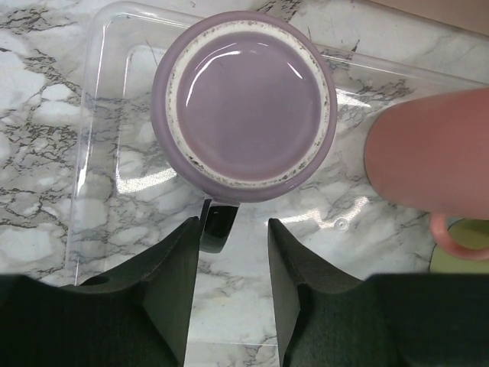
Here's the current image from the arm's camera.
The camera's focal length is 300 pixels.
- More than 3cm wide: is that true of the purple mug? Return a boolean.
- true
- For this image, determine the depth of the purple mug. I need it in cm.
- 11.8cm
